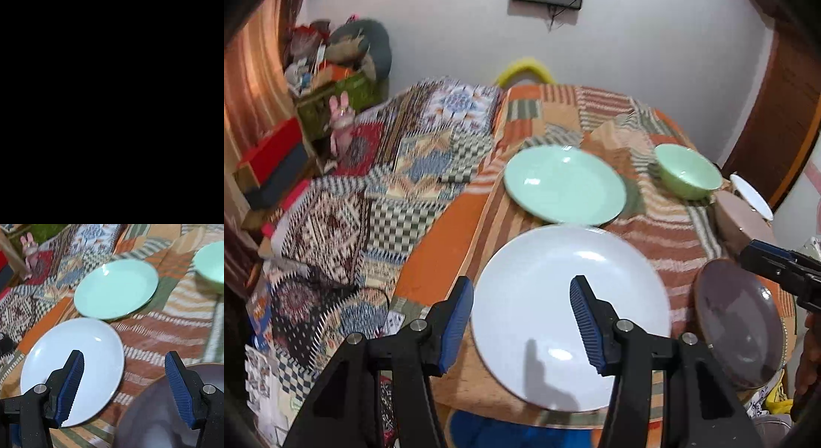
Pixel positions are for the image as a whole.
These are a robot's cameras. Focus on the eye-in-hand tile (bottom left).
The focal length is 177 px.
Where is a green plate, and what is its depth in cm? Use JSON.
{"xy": [115, 288], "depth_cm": 37.9}
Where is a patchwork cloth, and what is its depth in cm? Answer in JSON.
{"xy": [185, 320], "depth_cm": 26.2}
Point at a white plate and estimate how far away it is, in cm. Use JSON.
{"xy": [98, 365], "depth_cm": 25.0}
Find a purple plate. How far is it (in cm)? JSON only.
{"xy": [174, 443], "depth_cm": 13.8}
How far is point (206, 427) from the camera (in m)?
0.051
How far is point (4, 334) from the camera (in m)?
0.574
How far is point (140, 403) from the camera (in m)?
0.174
